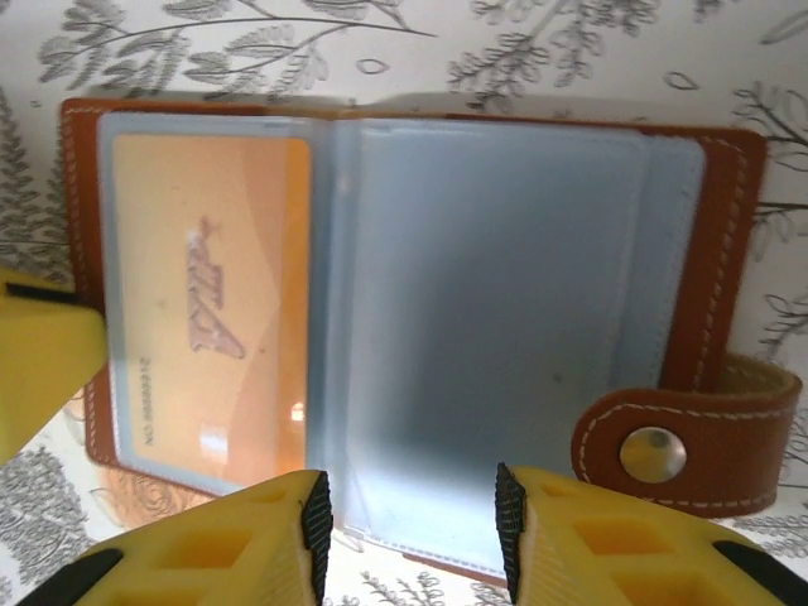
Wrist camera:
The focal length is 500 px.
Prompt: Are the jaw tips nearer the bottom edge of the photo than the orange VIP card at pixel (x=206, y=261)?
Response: Yes.

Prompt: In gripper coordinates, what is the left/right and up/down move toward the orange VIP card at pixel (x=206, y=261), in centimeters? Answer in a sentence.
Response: It's 4.9 cm left and 3.1 cm up in the gripper's frame.

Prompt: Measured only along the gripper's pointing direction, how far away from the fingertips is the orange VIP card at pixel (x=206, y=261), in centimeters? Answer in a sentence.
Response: Along the tool axis, the orange VIP card at pixel (x=206, y=261) sits beyond the tool tip by 4.1 cm.

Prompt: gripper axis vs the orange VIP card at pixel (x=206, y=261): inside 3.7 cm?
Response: No

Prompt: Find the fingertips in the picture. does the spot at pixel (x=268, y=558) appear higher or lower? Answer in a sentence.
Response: The spot at pixel (x=268, y=558) is lower in the picture.

